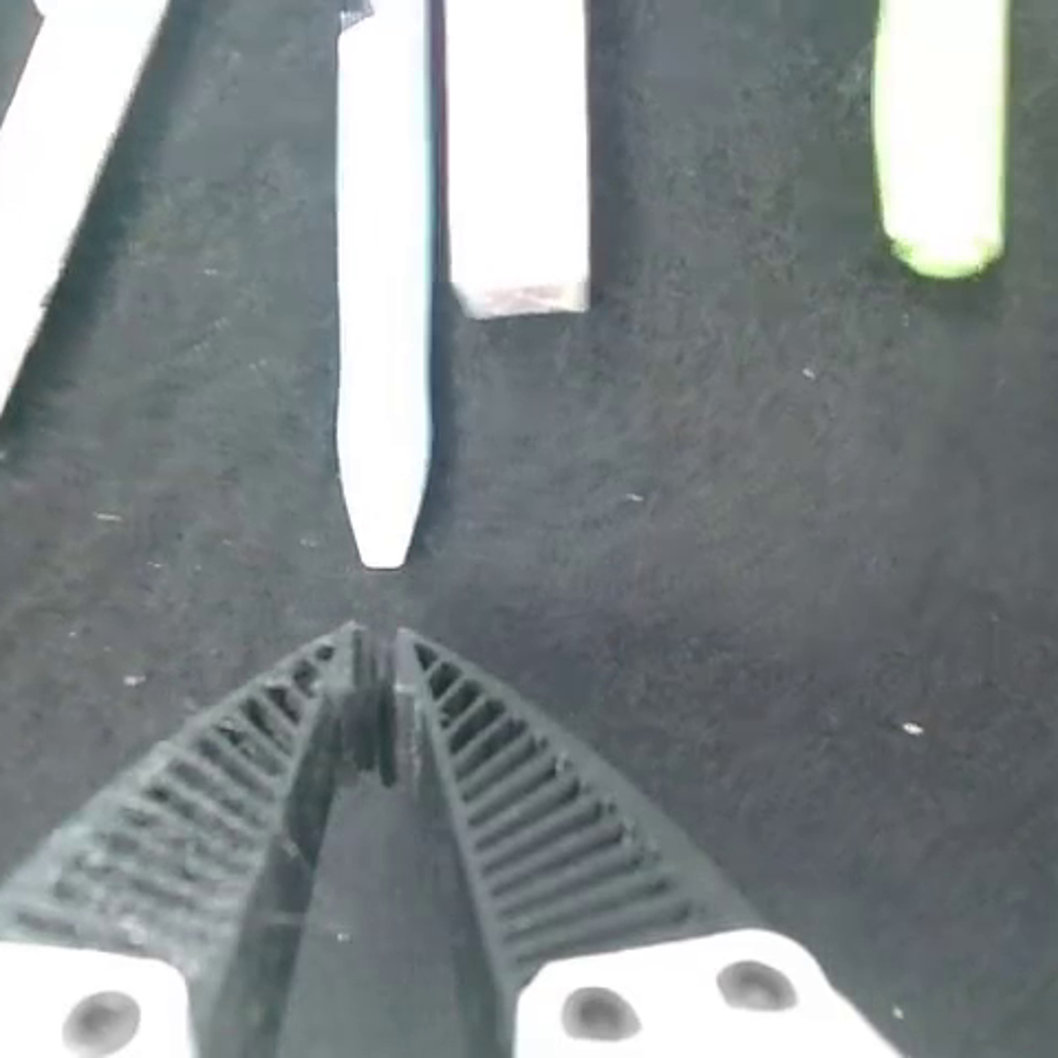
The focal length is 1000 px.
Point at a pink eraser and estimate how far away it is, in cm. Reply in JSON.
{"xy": [519, 153], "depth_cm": 14.3}
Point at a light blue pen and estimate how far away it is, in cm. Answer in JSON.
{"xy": [384, 287], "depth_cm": 14.2}
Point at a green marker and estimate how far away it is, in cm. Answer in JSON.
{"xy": [942, 131], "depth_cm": 13.8}
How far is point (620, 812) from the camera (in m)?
0.095
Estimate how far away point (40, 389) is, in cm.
14.8
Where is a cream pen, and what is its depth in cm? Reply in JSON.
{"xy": [31, 212], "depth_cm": 14.9}
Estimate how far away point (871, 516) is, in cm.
14.1
